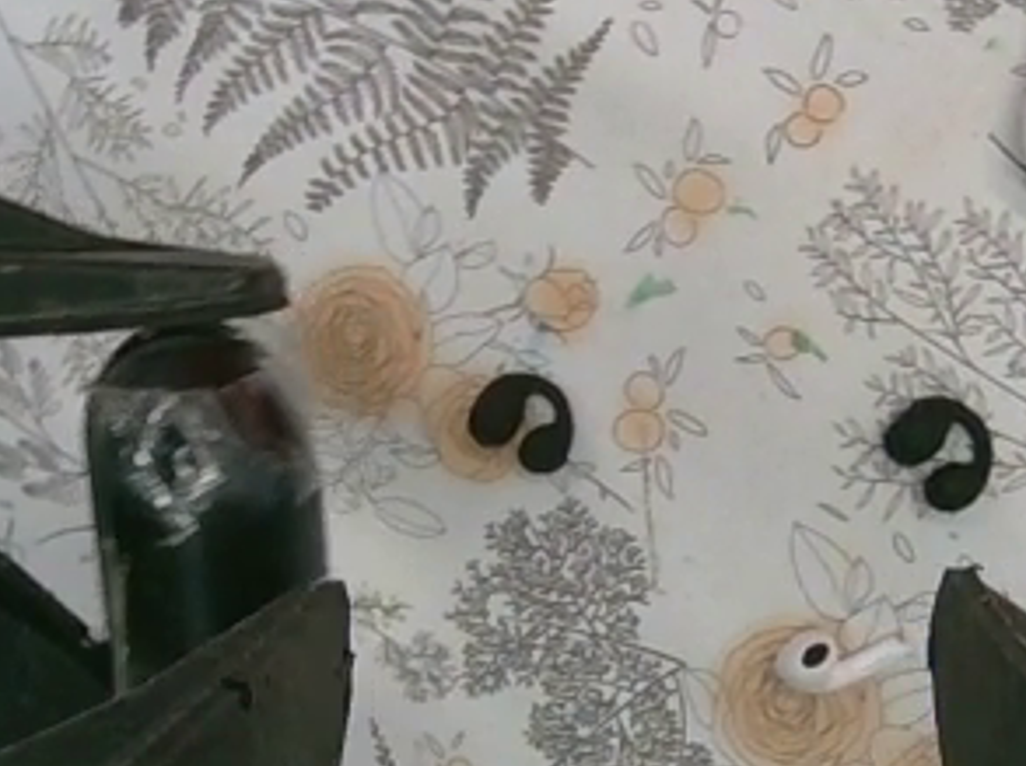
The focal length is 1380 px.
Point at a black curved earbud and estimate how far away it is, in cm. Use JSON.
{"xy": [498, 414], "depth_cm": 34.6}
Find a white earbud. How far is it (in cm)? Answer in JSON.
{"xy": [810, 666], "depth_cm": 32.0}
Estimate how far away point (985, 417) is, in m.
0.325
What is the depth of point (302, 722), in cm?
12.9
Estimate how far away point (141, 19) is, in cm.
37.7
